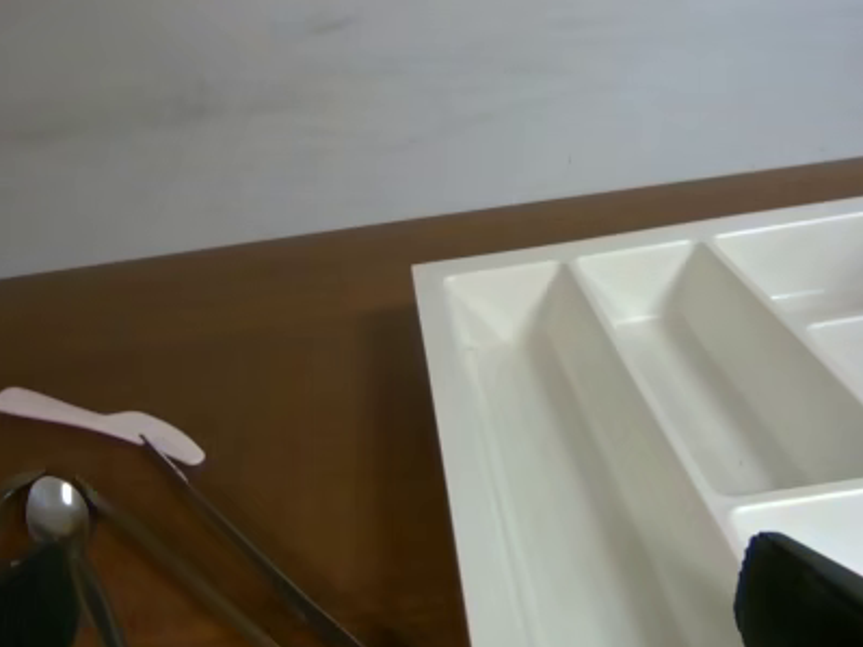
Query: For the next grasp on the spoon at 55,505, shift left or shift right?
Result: Left.
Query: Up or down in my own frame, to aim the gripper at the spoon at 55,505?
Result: Down.
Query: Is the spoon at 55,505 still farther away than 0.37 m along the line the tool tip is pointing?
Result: No.
